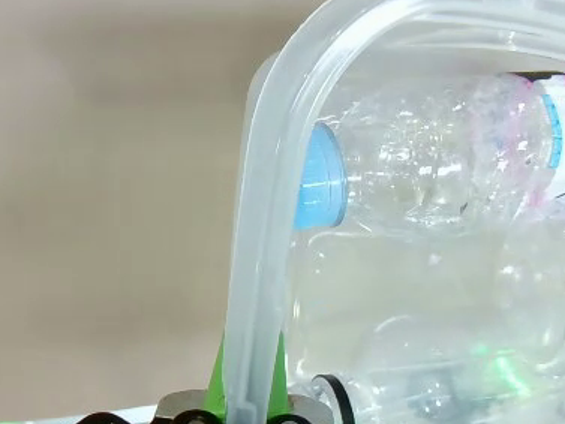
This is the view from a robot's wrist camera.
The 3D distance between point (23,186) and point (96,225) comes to 6 centimetres.
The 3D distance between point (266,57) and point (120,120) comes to 11 centimetres.
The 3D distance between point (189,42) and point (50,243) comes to 16 centimetres.
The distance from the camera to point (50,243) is 34 centimetres.
